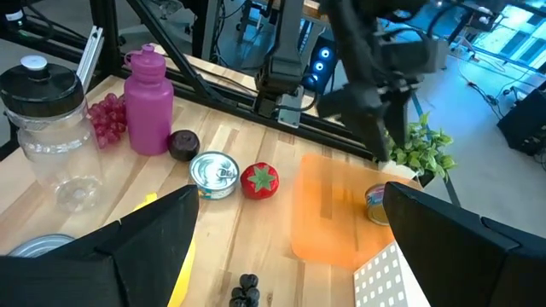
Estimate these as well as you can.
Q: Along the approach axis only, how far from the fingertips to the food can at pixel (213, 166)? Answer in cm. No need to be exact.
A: Looks like 35 cm.
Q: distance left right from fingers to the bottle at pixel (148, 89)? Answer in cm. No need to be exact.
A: 20 cm left, roughly.
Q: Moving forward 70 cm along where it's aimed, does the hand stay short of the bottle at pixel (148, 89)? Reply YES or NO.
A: NO.
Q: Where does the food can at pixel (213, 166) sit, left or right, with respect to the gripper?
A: It's left for the food can at pixel (213, 166).
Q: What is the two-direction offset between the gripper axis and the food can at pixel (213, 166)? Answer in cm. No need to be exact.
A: Go 11 cm left and 14 cm down.
